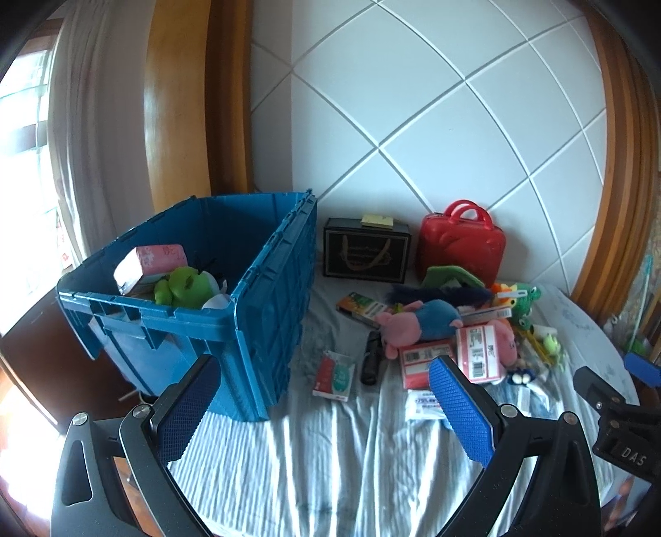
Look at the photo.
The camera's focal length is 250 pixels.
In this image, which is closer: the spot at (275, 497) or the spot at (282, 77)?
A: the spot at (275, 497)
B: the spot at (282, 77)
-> A
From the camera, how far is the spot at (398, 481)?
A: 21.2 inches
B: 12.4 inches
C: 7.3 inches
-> B
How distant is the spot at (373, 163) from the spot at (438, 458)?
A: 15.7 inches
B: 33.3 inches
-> B
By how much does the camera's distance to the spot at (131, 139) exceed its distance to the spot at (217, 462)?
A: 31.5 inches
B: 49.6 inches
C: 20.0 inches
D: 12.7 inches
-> C
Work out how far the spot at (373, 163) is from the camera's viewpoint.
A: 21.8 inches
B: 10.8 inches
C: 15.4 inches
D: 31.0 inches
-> D
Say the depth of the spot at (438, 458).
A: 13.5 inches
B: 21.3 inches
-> A
